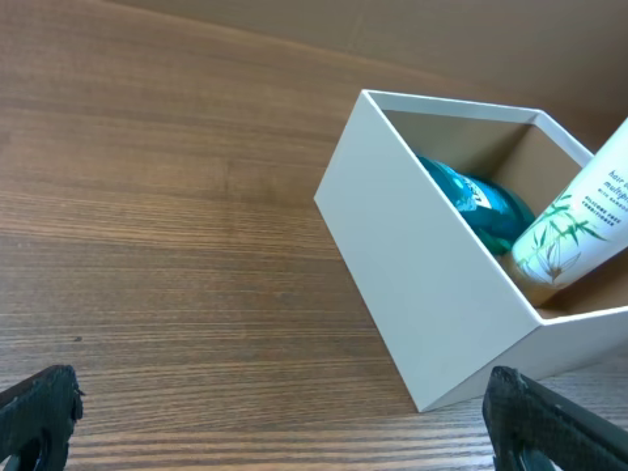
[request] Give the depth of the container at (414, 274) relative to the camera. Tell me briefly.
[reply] Looking through the camera, the container at (414, 274) is about 25.4 centimeters away.
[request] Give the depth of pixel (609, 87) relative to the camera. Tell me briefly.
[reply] Looking through the camera, pixel (609, 87) is about 74.3 centimeters away.
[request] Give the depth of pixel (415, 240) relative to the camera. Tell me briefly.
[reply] Looking through the camera, pixel (415, 240) is about 25.1 centimeters away.
